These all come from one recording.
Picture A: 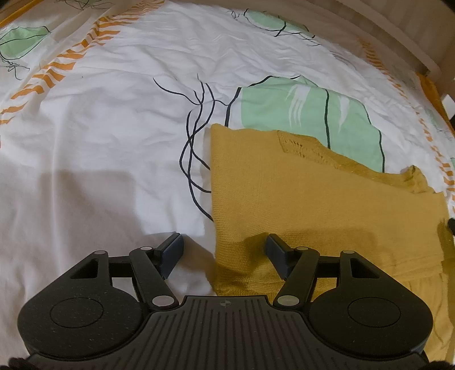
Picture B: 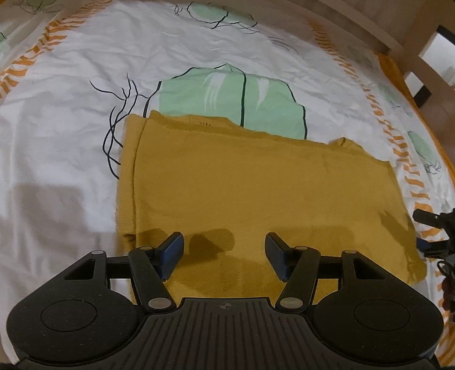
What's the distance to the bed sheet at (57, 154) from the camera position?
6.9 in
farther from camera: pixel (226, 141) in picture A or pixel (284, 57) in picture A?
Pixel (284, 57) in picture A
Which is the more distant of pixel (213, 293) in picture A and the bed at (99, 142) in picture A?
The bed at (99, 142) in picture A
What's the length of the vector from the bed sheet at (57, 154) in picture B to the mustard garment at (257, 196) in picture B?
8.1 in
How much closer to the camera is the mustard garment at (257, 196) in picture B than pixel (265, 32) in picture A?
7.3 in
